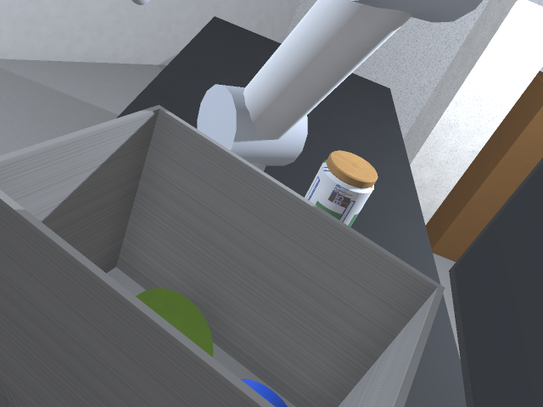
The jar @ (343,186) has a depth from the camera of 747mm.
Seen from the camera, of the spot at (382,359) and the spot at (219,315) the further one is the spot at (219,315).
The camera is separated from the spot at (135,107) by 897mm.
The actual distance between the jar @ (343,186) and the spot at (135,107) is close to 419mm.
The distance from the camera to the spot at (207,350) is 476mm.
